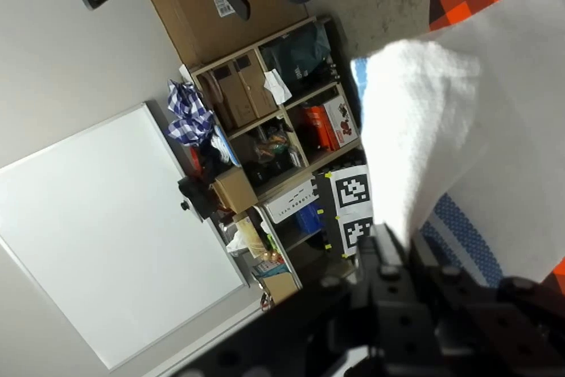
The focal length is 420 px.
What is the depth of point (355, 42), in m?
2.064
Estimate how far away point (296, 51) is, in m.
1.994
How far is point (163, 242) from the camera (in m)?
2.049
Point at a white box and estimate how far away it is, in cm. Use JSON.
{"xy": [335, 106], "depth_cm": 219.0}
